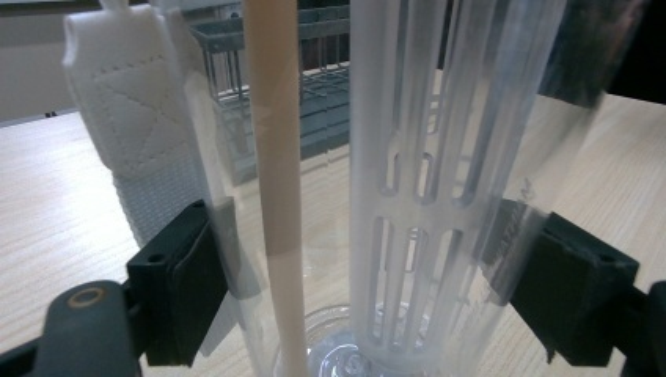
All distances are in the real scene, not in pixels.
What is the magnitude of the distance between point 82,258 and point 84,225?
3.4 cm

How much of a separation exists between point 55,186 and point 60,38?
134.1 cm

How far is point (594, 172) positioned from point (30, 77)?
1.650m

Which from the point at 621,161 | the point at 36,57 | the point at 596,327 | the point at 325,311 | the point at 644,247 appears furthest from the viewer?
the point at 36,57

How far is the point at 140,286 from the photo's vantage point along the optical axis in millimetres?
64

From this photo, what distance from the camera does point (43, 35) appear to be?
1179 mm

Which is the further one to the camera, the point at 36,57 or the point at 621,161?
the point at 36,57

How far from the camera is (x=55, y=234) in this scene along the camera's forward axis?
20.9 centimetres

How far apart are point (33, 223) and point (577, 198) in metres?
0.363

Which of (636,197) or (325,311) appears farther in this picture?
(636,197)

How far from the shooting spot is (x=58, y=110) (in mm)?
1320

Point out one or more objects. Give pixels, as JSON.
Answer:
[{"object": "white quilted strap", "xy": [134, 102]}, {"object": "tumbler", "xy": [314, 47]}, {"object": "beige straw", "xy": [275, 142]}]

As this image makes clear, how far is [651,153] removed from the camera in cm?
29.4

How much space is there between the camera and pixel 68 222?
0.218m

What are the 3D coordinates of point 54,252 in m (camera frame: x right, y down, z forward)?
(-0.162, 0.037, 0.196)

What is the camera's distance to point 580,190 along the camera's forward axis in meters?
0.244

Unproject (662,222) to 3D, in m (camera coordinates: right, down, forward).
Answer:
(0.208, 0.021, 0.214)

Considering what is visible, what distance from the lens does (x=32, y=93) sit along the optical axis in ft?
4.077
